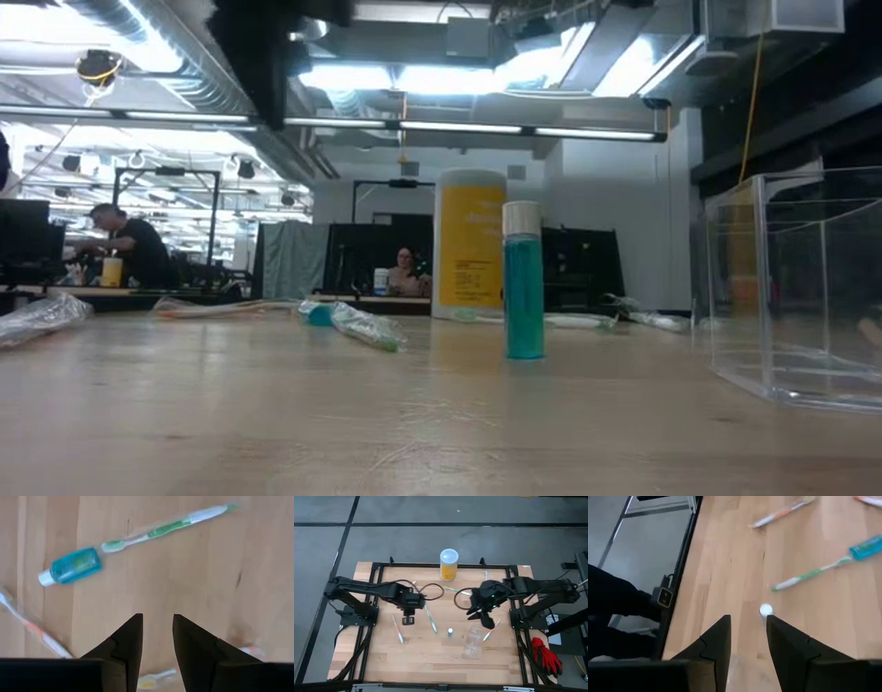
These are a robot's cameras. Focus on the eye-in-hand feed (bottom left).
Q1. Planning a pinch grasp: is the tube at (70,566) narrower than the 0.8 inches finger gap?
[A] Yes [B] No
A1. B

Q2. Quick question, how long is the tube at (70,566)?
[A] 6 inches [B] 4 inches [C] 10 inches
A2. B

